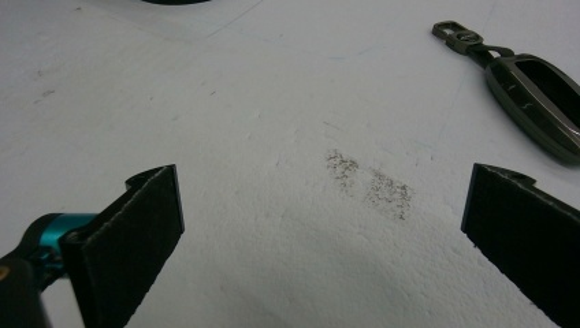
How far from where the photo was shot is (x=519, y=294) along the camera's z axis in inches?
4.80

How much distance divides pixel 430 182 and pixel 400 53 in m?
0.120

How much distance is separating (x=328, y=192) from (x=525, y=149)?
11.6 cm

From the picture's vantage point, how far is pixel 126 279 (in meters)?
0.067

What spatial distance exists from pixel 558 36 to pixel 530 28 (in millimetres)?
21

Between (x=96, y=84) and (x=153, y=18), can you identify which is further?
(x=153, y=18)

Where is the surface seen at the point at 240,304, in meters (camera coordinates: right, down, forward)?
(-0.021, 0.060, 0.125)

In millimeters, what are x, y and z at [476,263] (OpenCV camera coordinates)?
(83, 44, 131)

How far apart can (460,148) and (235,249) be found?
13.6cm

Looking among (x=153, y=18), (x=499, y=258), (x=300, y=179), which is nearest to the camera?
(x=499, y=258)

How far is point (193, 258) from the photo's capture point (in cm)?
13.8

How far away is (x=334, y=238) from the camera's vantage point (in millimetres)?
141

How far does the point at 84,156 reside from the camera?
18.1cm

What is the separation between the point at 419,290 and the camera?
4.92 inches

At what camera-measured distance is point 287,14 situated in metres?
0.278

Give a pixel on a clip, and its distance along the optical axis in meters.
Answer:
[541,96], 0.168 meters

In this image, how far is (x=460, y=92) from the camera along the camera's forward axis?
0.200 meters

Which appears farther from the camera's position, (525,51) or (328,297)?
(525,51)
